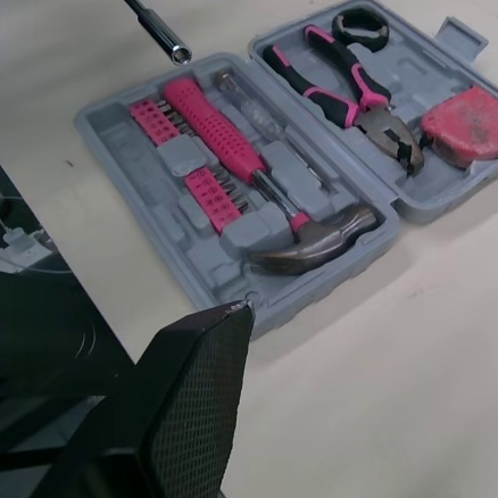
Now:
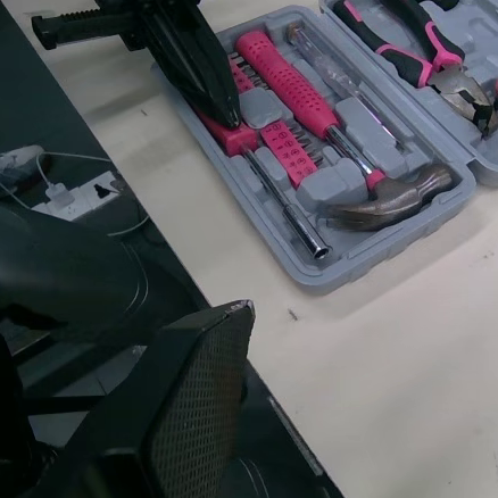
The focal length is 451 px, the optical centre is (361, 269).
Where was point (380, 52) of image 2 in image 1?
[307, 95]
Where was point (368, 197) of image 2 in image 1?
[293, 240]
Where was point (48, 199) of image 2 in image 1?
[6, 244]
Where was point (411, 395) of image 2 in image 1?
[337, 443]
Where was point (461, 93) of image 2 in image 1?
[386, 133]
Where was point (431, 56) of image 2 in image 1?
[358, 97]
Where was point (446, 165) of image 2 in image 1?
[370, 205]
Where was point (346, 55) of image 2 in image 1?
[272, 99]
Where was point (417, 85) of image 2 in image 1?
[344, 126]
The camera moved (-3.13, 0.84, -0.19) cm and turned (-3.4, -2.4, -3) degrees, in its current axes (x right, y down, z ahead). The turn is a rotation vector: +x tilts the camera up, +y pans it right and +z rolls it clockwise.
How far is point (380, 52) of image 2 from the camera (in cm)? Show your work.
Same point in image 1: (307, 95)
Lens distortion: small
With the camera's turn undone = (307, 95) rotated by (3.4, 2.4, 3) degrees = (335, 62)
Disparity in x = 335 - 380 = -45 px
Pixels from centre = 335 - 361 = -26 px
Depth = (focal length * move right - pixels from centre * move ahead) / disparity = (451 * (-3.13) - (-26) * (-0.19)) / (-45) = (-1411.63 - 4.94) / (-45) = -1416.57 / (-45) = 31.5 cm
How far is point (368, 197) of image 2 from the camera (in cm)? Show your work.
Same point in image 1: (293, 240)
Lens distortion: small
With the camera's turn undone = (293, 240) rotated by (3.4, 2.4, 3) degrees = (314, 210)
Disparity in x = 314 - 368 = -54 px
Pixels from centre = 314 - 361 = -47 px
Depth = (focal length * move right - pixels from centre * move ahead) / disparity = (451 * (-3.13) - (-47) * (-0.19)) / (-54) = (-1411.63 - 8.93) / (-54) = -1420.56 / (-54) = 26.3 cm
